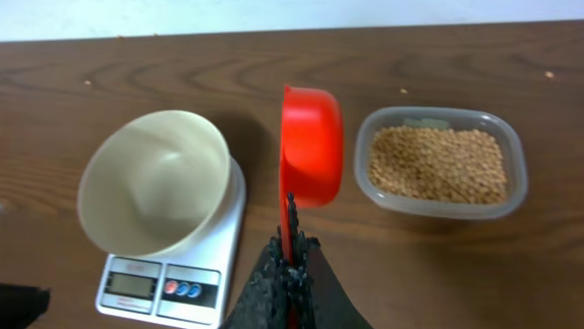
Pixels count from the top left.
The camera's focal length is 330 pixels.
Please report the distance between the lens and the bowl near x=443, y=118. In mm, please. ~364 millimeters
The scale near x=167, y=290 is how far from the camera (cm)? ~36.9 centimeters
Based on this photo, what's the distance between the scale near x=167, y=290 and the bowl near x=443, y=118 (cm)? ~36.3 centimeters
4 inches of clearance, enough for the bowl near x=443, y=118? nope
